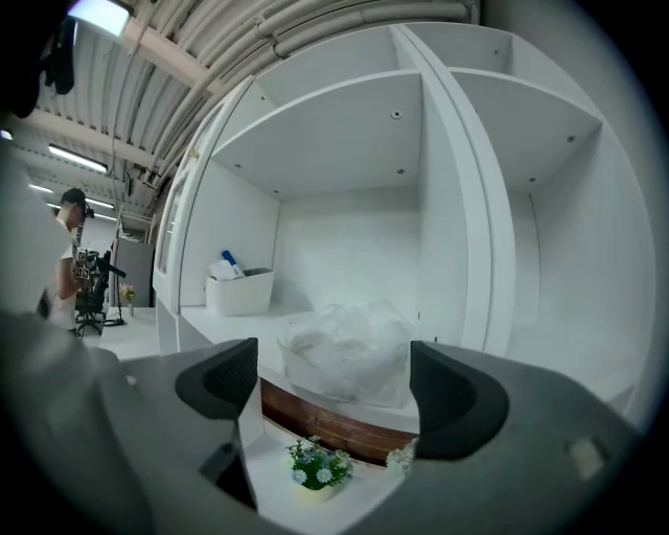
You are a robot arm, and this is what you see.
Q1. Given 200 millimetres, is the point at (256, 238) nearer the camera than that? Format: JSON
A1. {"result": false}

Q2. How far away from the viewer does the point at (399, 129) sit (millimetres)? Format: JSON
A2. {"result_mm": 171}

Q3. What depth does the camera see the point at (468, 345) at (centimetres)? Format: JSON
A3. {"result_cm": 6.7}

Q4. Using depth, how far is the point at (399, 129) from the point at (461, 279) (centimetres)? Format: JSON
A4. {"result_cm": 22.1}

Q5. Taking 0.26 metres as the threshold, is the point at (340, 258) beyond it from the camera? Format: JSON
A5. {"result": true}

